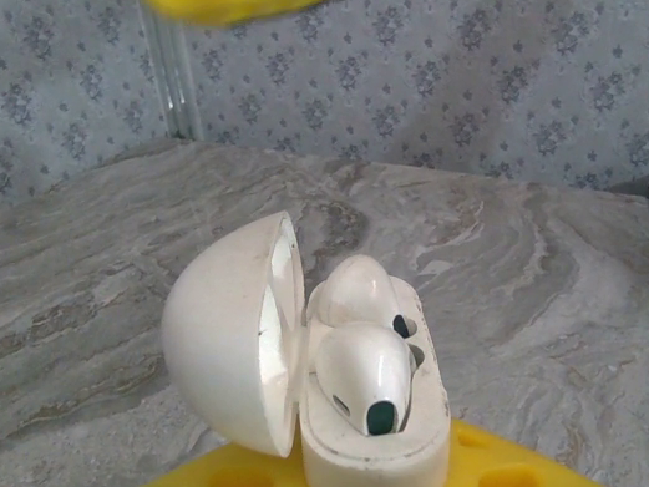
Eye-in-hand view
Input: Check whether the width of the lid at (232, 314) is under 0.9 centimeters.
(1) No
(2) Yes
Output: (1)
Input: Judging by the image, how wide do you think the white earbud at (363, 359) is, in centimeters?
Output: 1.3 centimeters.
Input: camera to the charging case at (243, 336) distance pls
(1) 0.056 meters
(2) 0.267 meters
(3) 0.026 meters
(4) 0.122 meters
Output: (1)
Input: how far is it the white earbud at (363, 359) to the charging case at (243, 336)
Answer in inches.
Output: 0.6 inches.
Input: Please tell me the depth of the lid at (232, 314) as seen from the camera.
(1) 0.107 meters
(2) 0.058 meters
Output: (2)
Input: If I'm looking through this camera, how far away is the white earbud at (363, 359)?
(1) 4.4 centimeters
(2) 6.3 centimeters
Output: (2)
